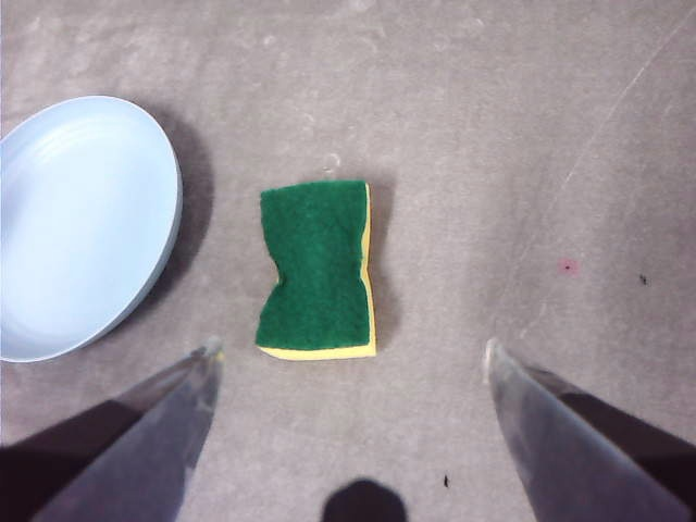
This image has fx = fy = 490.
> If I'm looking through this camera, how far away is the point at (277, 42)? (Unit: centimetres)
37.1 cm.
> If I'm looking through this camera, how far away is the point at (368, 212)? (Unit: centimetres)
28.6 cm.
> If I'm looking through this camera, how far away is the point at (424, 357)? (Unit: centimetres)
27.8 cm.
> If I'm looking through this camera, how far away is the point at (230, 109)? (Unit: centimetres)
36.5 cm.
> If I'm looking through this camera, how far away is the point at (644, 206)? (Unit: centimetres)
26.9 cm.
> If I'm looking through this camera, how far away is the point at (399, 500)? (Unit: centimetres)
26.1 cm.
